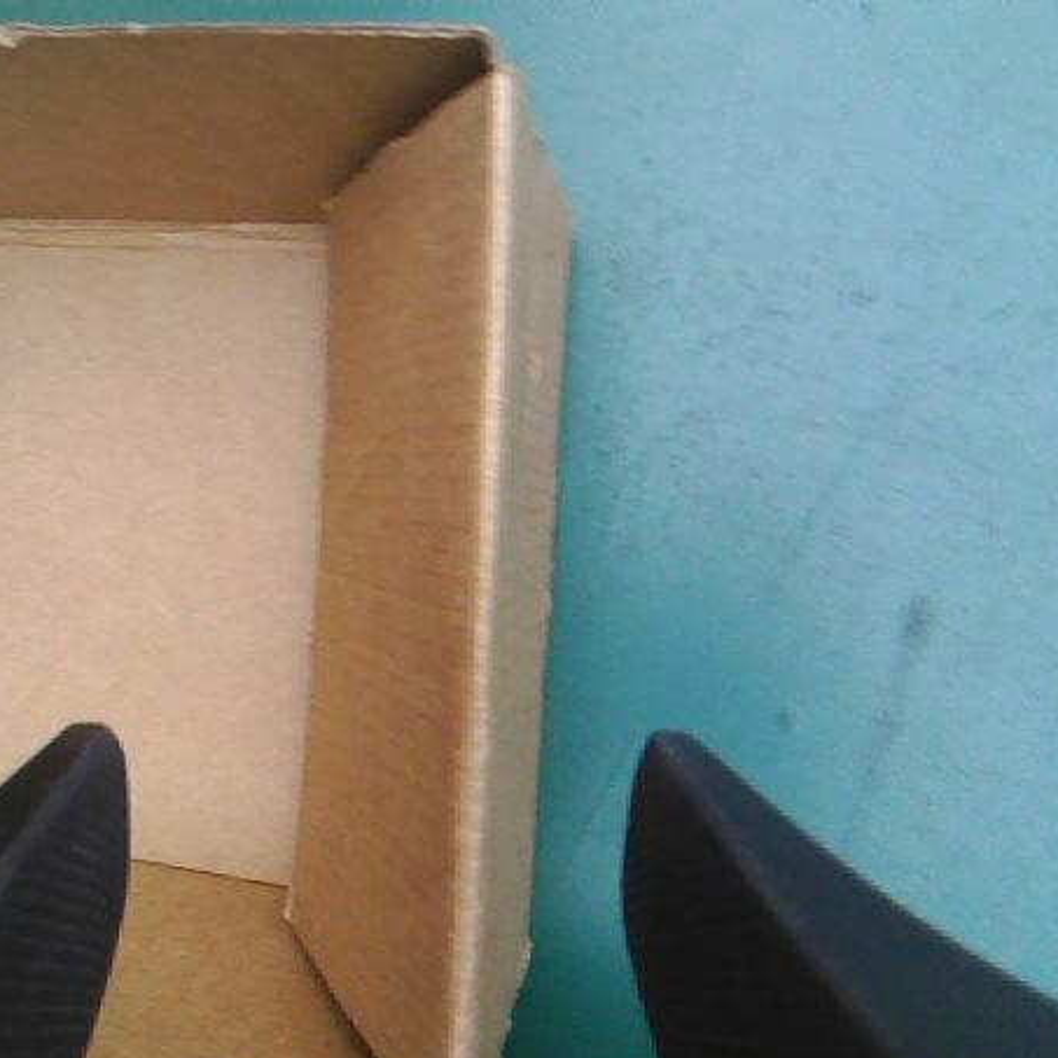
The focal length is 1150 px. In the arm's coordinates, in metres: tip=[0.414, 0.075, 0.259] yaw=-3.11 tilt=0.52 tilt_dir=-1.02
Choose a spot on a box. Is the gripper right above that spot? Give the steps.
Box: pixel (89, 372)
Going straight down, the gripper lands at: (503, 724)
Error right in the image ≈ -0.131 m
Error up in the image ≈ 0.085 m
Image right, in the arm's axes = (cos(yaw), sin(yaw)) = (cos(-3.11), sin(-3.11)) = (-1.000, -0.032)
Image up, in the arm's axes = (-sin(yaw), cos(yaw)) = (0.032, -1.000)
Move = error right × image right + error up × image up = -0.131 × (-1.000, -0.032) + 0.085 × (0.032, -1.000) = (0.134, -0.081) m
Target = tip + move = (0.414, 0.075) + (0.134, -0.081) = (0.548, -0.006) m
Length of the move = √(0.134² + (-0.081)²) = 0.157 m
Lined up (within 0.02 m)? 0.157 ≥ 0.02, so no
